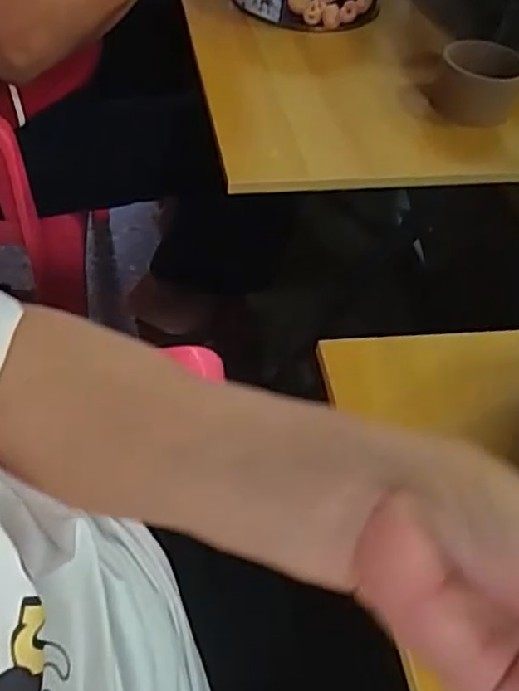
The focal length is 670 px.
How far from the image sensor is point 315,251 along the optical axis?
1246 millimetres

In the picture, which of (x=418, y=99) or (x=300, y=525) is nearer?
(x=300, y=525)

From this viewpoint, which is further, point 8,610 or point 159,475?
point 159,475

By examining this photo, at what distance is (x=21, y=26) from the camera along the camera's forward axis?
22.52 inches

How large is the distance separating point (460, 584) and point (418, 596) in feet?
0.046

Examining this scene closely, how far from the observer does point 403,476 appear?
22.4 cm

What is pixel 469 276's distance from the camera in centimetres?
117.3

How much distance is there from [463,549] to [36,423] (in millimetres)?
183

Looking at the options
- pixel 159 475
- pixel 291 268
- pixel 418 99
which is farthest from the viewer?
pixel 291 268

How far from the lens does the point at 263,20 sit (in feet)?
2.639

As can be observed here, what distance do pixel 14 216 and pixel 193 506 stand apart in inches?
25.96

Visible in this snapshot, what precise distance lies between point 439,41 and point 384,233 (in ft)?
1.406

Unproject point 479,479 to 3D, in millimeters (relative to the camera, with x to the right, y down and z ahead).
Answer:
(69, 41, 220)

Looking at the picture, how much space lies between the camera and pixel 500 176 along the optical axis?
2.054ft

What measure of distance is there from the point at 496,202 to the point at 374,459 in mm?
953

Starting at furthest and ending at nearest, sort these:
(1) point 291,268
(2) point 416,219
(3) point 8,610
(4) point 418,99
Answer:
1. (1) point 291,268
2. (2) point 416,219
3. (4) point 418,99
4. (3) point 8,610

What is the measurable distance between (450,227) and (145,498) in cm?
95.9

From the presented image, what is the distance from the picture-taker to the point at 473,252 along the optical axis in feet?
3.752

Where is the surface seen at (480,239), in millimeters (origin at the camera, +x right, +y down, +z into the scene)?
(365, -178, 1123)

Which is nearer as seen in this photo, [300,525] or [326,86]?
[300,525]

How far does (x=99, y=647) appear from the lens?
336 mm

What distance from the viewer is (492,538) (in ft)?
0.703

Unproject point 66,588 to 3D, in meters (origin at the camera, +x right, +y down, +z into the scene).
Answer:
(-0.097, 0.121, 0.341)
